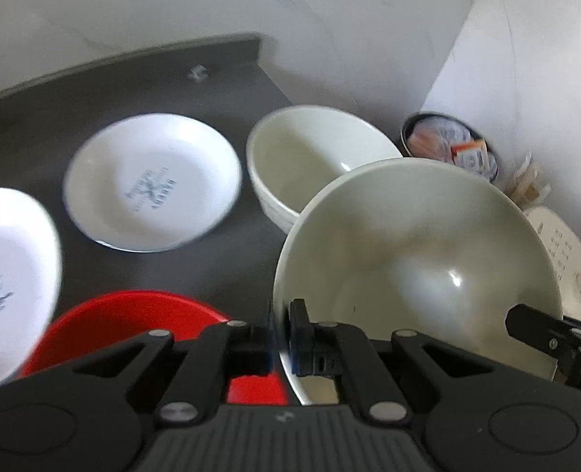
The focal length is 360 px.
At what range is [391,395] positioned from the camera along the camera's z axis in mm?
66

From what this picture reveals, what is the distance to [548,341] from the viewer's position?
0.421ft

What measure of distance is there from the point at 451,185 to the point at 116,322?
0.227 meters

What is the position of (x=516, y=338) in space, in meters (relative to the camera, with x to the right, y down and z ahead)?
(0.115, 0.053, 0.150)

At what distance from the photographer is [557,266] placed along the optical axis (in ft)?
1.381

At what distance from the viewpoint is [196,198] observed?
34.8 centimetres

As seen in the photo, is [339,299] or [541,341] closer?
[541,341]

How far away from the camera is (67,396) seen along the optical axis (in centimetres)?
5.7

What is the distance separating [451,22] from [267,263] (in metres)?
0.746

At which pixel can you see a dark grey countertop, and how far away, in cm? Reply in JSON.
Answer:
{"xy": [47, 128], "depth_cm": 36.6}

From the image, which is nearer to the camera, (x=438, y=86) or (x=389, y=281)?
(x=389, y=281)

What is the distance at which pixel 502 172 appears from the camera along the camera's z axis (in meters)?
0.770

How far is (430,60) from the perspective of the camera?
761 mm

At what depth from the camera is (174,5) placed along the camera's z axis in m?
0.381

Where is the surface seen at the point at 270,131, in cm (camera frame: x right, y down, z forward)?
(-1.9, -10.0, 33.4)

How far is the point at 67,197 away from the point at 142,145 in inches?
4.31

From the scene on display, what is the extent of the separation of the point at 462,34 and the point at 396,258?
0.807 metres
